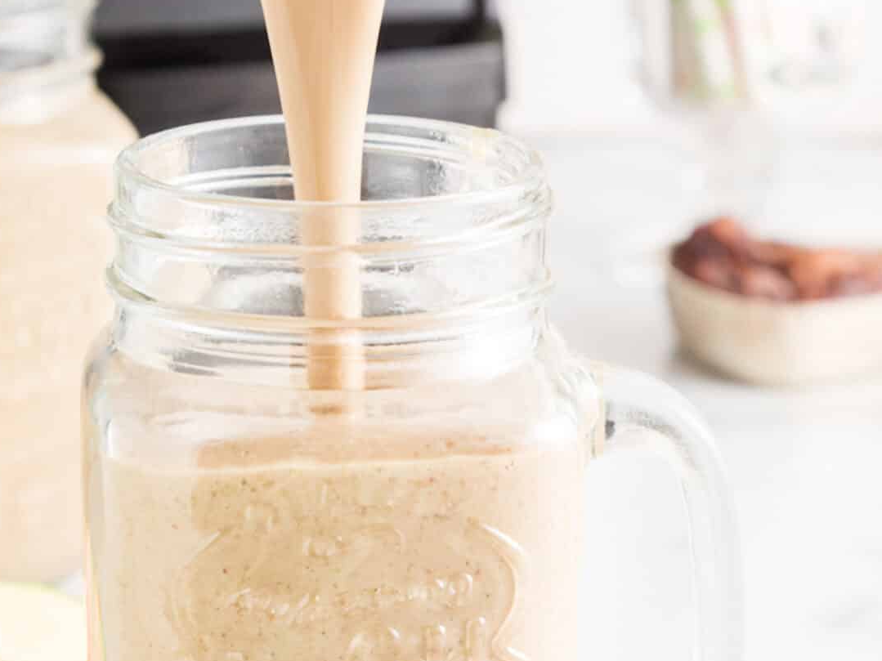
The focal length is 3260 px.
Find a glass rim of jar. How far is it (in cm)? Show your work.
Location: (372, 247)
Edge pixels: (114, 250), (543, 236)
Size in pixels = √((543 - 114)² + (250 - 236)²) = 429 px
Real size ≈ 6.7 cm
Distance = focal length × real size / size in pixels = 3260 × 6.7 / 429 = 50.9 cm
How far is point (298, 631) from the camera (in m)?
0.492
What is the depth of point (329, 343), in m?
0.500
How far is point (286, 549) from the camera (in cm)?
49.0
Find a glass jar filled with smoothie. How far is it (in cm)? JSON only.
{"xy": [354, 574], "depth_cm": 49.1}
